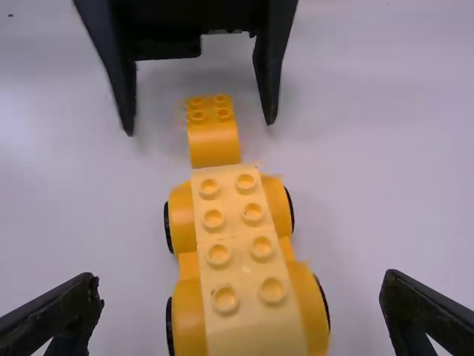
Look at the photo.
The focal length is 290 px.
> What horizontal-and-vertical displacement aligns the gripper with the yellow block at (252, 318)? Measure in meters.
0.004 meters to the right and 0.009 meters down in the gripper frame.
